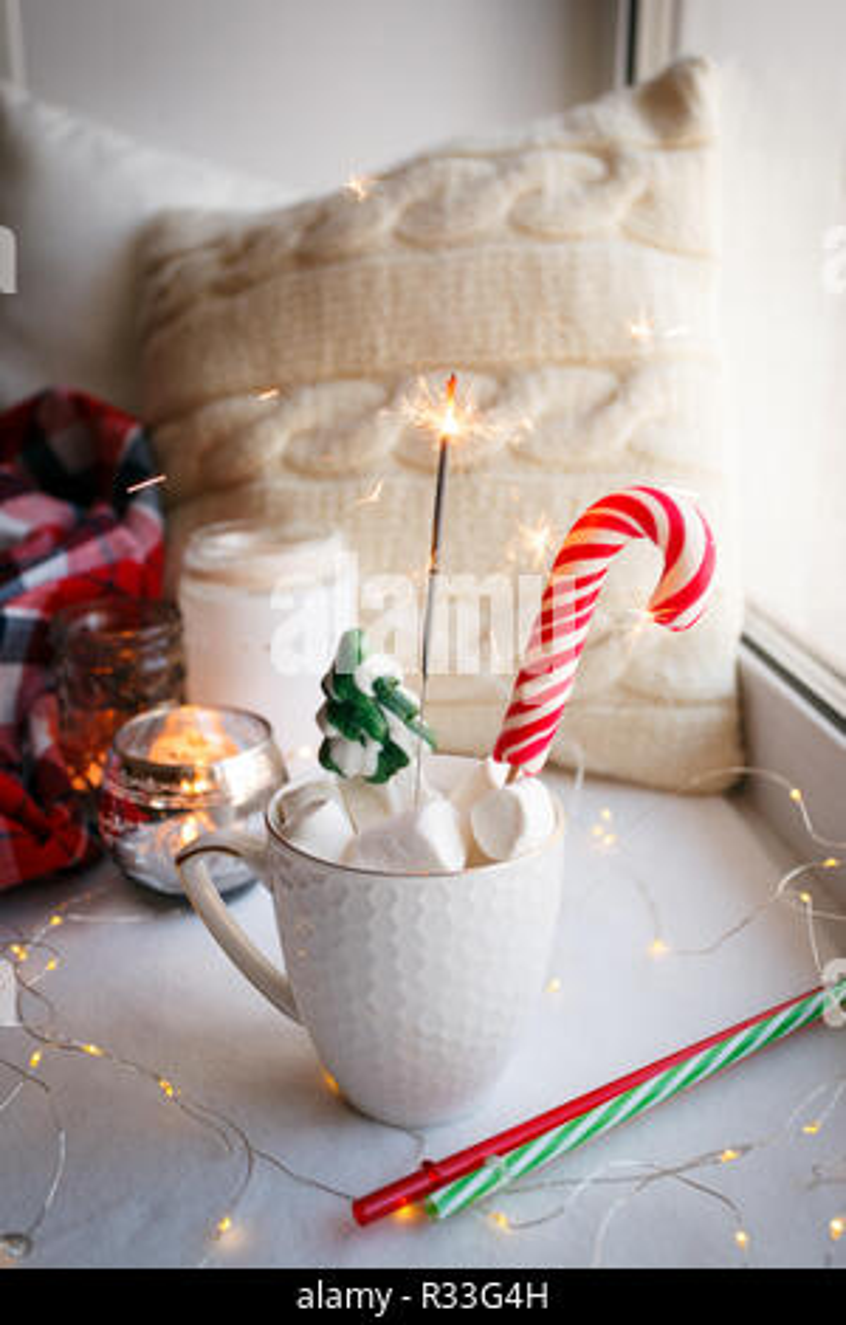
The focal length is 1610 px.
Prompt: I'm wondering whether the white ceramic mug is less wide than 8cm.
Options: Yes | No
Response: No

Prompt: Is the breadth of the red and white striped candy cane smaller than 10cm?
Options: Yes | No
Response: Yes

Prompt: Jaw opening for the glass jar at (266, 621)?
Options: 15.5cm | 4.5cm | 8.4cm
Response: 8.4cm

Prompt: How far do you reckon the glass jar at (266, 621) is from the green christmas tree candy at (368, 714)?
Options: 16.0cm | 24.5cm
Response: 24.5cm

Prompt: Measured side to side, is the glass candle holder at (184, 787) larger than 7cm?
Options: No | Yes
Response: Yes

